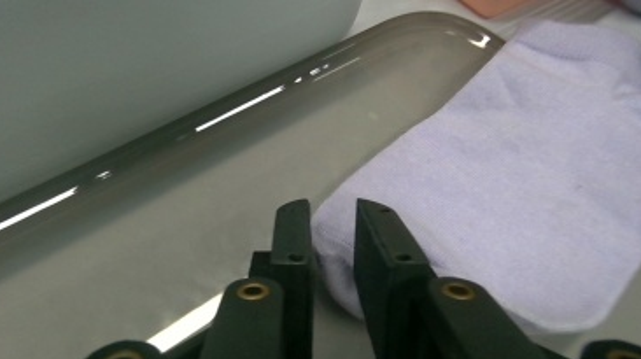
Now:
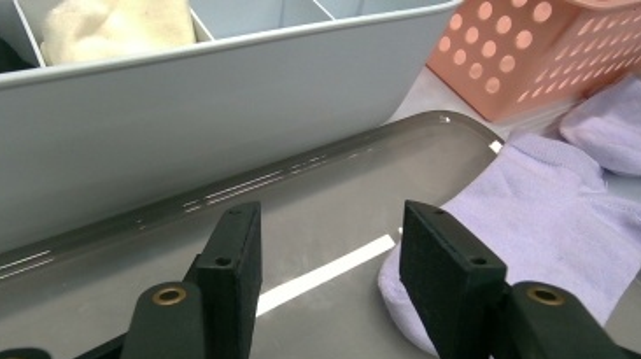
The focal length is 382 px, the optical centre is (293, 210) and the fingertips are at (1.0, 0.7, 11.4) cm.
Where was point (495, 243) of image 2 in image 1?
[486, 171]
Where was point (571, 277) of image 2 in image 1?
[591, 212]
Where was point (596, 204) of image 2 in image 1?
[640, 107]
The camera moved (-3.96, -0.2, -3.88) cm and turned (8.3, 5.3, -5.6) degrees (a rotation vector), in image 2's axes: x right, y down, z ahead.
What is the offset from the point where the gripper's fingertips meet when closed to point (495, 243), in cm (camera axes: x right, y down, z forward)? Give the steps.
Same point in image 1: (486, 171)
Lens distortion: small
Corrected for the turn = (486, 171) rotated by (-8.3, -5.3, 5.6) degrees = (443, 243)
Disparity in x = 443 - 495 = -52 px
Pixels from centre = 443 - 293 = 150 px
Depth = (focal length * move right - pixels from centre * move ahead) / disparity = (382 * (-3.96) - 150 * (-3.88)) / (-52) = (-1512.72 - (-582)) / (-52) = -930.72 / (-52) = 17.9 cm
Right of the camera = (x - centre x) * depth / focal length = (495 - 293) * 17.9 / 382 = 9.5 cm
Down from the camera = (y - centre y) * depth / focal length = (243 - 210) * 17.9 / 382 = 1.5 cm
Offset = (right, down, depth) - fingertips = (9.5, 1.5, 17.9) - (1.0, 0.7, 11.4) = (8.5, 0.8, 6.5) cm
Between the fingers? no
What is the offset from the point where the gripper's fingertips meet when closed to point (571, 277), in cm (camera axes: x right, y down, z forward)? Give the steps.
Same point in image 1: (591, 212)
Lens distortion: small
Corrected for the turn = (591, 212) rotated by (-8.3, -5.3, 5.6) degrees = (538, 292)
Disparity in x = 538 - 571 = -33 px
Pixels from centre = 538 - 293 = 245 px
Depth = (focal length * move right - pixels from centre * move ahead) / disparity = (382 * (-3.96) - 245 * (-3.88)) / (-33) = (-1512.72 - (-950.6)) / (-33) = -562.12 / (-33) = 17.0 cm
Right of the camera ~ 12.6 cm
Down from the camera ~ 3.0 cm
Offset = (right, down, depth) - fingertips = (12.6, 3.0, 17.0) - (1.0, 0.7, 11.4) = (11.6, 2.3, 5.6) cm
Between the fingers? no
